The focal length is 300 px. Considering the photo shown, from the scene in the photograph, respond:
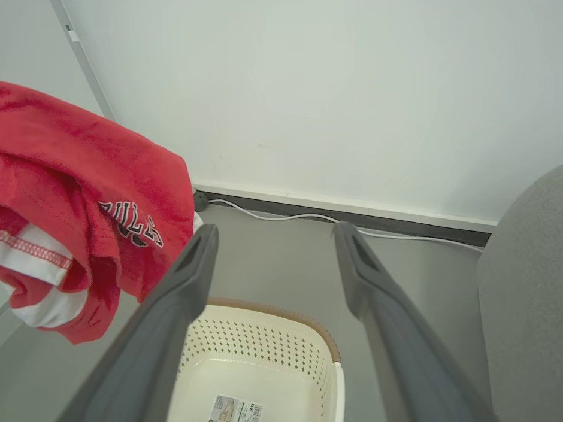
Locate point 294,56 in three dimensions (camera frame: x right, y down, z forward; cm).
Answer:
(2.3, -26.1, 49.6)

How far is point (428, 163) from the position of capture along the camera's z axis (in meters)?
0.522

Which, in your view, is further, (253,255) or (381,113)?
(253,255)

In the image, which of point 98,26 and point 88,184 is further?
point 98,26

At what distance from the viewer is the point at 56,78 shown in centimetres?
49.6

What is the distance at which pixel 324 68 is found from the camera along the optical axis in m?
0.491

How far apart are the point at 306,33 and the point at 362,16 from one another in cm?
8.7

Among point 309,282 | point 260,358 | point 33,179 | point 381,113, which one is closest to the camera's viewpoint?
point 33,179

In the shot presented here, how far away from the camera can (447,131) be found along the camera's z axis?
1.565 ft

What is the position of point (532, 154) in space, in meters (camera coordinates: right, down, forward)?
(0.375, -0.084, 0.449)

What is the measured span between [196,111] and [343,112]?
0.331 metres

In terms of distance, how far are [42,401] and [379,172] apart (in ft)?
2.310

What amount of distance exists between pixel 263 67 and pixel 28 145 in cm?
46.4

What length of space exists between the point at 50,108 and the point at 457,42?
0.471 metres

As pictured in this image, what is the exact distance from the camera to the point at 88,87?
551mm

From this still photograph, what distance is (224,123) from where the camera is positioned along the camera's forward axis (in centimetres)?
64.5

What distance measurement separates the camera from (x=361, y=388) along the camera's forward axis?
41.7 centimetres

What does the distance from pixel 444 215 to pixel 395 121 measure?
21.2 centimetres

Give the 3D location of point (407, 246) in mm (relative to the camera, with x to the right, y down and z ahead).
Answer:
(259, 74, 620)

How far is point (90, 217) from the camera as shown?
161 mm

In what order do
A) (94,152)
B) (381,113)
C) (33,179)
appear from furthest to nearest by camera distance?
(381,113), (94,152), (33,179)

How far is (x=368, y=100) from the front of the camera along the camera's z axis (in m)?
0.496

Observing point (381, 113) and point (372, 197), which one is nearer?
point (381, 113)
